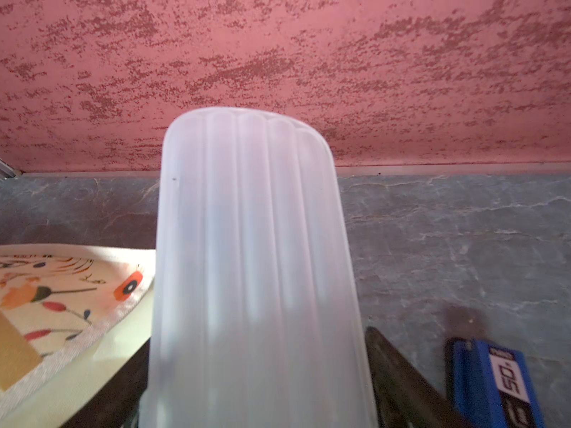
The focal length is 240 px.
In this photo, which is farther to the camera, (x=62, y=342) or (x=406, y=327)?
(x=406, y=327)

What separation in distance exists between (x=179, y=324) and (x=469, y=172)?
313mm

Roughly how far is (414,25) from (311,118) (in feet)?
0.377

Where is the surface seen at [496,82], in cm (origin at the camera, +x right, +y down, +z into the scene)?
(18.1, -10.7, 22.7)

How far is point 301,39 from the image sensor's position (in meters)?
0.215

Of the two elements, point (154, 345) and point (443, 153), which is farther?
point (443, 153)

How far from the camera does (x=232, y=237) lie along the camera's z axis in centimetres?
8.4

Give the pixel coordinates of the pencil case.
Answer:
(248, 240)

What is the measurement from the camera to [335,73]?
236mm

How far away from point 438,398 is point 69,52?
409mm

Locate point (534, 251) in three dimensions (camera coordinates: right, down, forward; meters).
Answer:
(0.207, 0.029, 0.226)

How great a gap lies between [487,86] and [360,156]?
125mm

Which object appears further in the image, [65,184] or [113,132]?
[65,184]

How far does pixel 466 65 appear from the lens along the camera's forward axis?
0.717ft

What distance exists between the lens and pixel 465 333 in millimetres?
202

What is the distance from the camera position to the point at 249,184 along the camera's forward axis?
0.093m

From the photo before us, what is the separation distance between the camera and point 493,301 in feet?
0.692

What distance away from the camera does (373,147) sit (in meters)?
0.302
